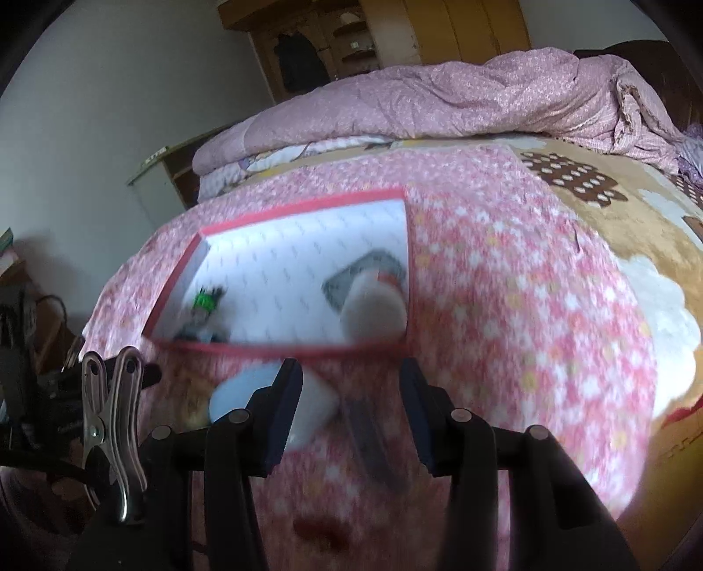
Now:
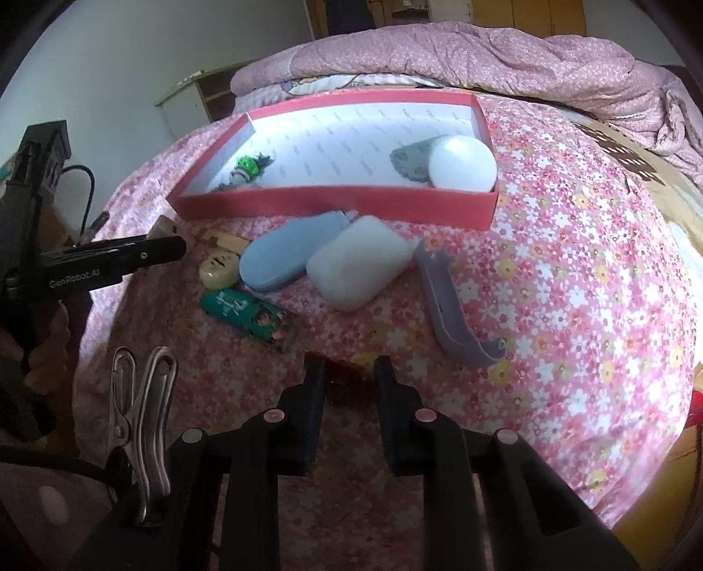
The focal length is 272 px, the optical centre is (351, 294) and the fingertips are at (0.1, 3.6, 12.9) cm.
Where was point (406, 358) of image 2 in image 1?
[342, 485]
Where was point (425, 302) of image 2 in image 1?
[351, 443]
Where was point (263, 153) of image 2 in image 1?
[217, 284]
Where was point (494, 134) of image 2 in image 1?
[428, 227]
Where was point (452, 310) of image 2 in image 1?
[373, 449]
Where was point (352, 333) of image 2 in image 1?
[301, 467]
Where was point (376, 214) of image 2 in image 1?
[310, 362]
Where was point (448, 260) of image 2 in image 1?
[369, 405]
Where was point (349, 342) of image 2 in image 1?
[299, 475]
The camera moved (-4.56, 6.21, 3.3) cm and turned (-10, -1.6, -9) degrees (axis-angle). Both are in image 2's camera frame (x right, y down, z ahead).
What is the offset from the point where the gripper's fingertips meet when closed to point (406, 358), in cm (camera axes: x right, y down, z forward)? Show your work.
In image 1: (342, 485)
Lens distortion: too large to triangulate
Estimated depth ≈ 12.9 cm
Right of the camera = (x − centre x) × depth ÷ focal length = (406 − 351) × 12.9 ÷ 272 = 2.6 cm
Down from the camera = (y − centre y) × depth ÷ focal length = (358 − 294) × 12.9 ÷ 272 = 3.0 cm
From the fingertips = (right, down, depth) − fingertips = (2.6, 3.0, 12.9) − (0.1, 3.6, 12.9) = (2.5, -0.6, 0.0) cm
Is that point where the fingertips would close? maybe
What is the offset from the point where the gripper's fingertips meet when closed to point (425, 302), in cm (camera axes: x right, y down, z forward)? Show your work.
In image 1: (351, 443)
Lens distortion: noticeable, but triangulation still works here
Corrected for the turn = (351, 443) rotated by (10, 1.6, 9) degrees = (340, 385)
Parallax in x = 340 − 425 = -85 px
Pixels from centre = 340 − 351 = -11 px
Depth = (focal length × move right − pixels from centre × move ahead) ÷ parallax = (272 × (-4.56) − (-11) × 3.3) ÷ (-85) = (-1240.32 − (-36.3)) ÷ (-85) = -1204.02 ÷ (-85) = 14.2 cm
Right of the camera ≈ 4.0 cm
Down from the camera ≈ 0.4 cm
From the fingertips = (right, down, depth) − fingertips = (4.0, 0.4, 14.2) − (0.1, 3.6, 12.9) = (3.9, -3.2, 1.3) cm
Is that point where the fingertips would close? no
